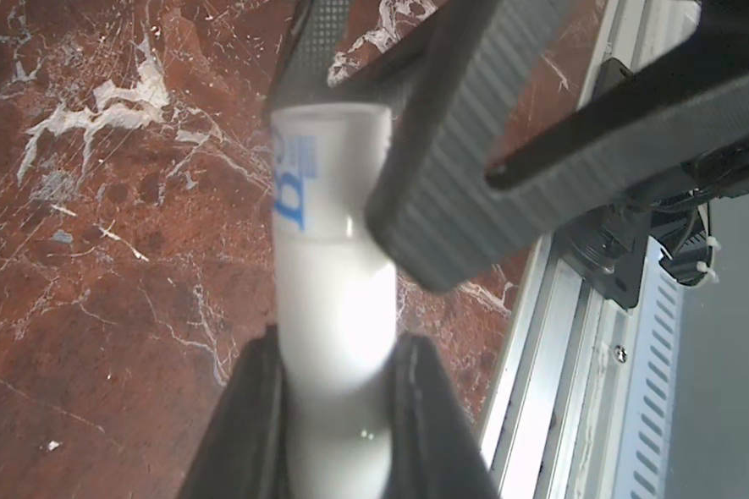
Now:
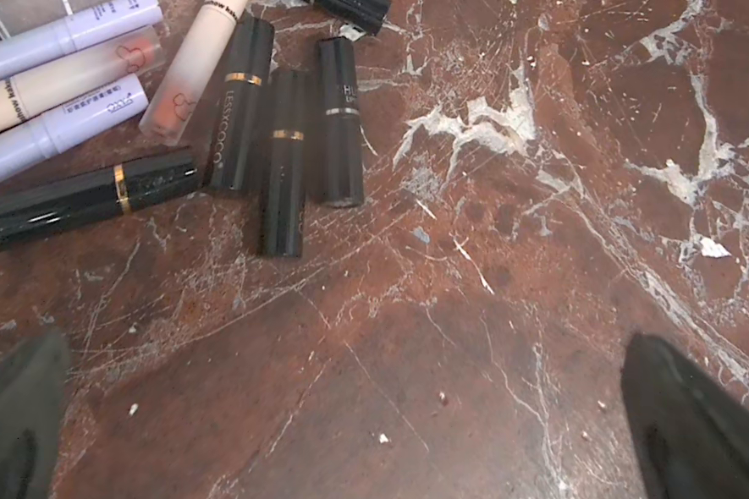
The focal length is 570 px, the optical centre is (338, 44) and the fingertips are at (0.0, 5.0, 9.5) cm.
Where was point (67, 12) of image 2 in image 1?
out of view
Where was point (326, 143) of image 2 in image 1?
out of view
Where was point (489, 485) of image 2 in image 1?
[169, 428]
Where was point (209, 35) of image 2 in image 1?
out of view
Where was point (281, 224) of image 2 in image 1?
out of view
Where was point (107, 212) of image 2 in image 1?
out of view
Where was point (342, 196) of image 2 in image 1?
out of view
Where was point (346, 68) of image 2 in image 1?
out of view
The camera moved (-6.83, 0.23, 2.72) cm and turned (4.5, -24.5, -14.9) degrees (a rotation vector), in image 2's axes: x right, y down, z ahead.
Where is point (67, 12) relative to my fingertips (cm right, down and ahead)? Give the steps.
In image 1: out of view, so can't triangulate
Depth by eye ~ 26.6 cm
Right of the camera = (x - centre x) * depth / focal length = (67 - 338) * 26.6 / 570 = -12.6 cm
Down from the camera = (y - centre y) * depth / focal length = (12 - 44) * 26.6 / 570 = -1.5 cm
Offset = (right, down, depth) - fingertips = (-12.6, -1.5, 26.6) - (0.0, 5.0, 9.5) = (-12.6, -6.5, 17.1) cm
Would the fingertips close on that exact spot? no
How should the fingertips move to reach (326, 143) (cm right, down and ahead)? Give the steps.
In image 1: out of view, so can't triangulate
Depth by eye ~ 26.3 cm
Right of the camera ~ -0.6 cm
Down from the camera ~ 4.3 cm
Offset = (right, down, depth) - fingertips = (-0.6, 4.3, 26.3) - (0.0, 5.0, 9.5) = (-0.6, -0.7, 16.8) cm
Would the fingertips close on that exact spot? no
